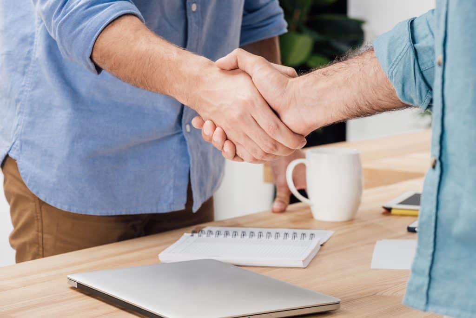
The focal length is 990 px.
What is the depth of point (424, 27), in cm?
100.3
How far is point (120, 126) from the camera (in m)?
1.40
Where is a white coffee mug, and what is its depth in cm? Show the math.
Location: (331, 182)
Edge pixels: (318, 148), (344, 220)
Span in pixels = √((344 − 318)² + (220 − 148)²) = 77 px
Real span ≈ 10.4 cm
Distance = focal length × real span / span in pixels = 990 × 10.4 / 77 = 133.7 cm
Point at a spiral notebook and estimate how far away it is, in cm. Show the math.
Location: (248, 246)
Edge pixels: (158, 255), (330, 236)
Span in pixels = √((330 − 158)² + (255 − 236)²) = 173 px
Real span ≈ 21.1 cm
Distance = focal length × real span / span in pixels = 990 × 21.1 / 173 = 120.7 cm
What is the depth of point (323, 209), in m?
1.37
